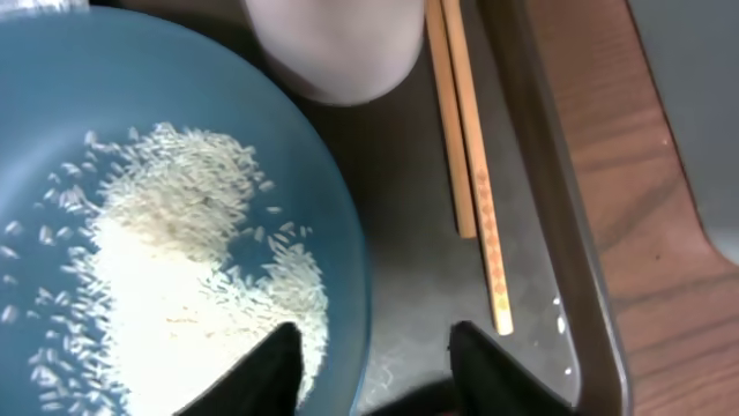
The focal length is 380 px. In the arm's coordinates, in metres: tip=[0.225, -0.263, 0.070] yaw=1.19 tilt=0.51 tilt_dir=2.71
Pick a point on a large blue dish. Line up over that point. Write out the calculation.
Large blue dish: pixel (106, 69)
Where the gripper would land: (365, 294)
Gap right in the picture ≈ -0.102 m
Gap up in the picture ≈ 0.091 m
Picture right, in the arm's axes = (cos(yaw), sin(yaw)) = (cos(1.19), sin(1.19)) = (0.372, 0.928)
Picture up, in the arm's axes = (-sin(yaw), cos(yaw)) = (-0.928, 0.372)
Move = gap right · picture right + gap up · picture up = -0.102 · (0.372, 0.928) + 0.091 · (-0.928, 0.372) = (-0.122, -0.061) m
New position = tip + move = (0.225, -0.263) + (-0.122, -0.061) = (0.103, -0.324) m
Length of the move = √((-0.122)² + (-0.061)²) = 0.136 m
Lined up before the move (within 0.02 m)? 0.136 ≥ 0.02, so no
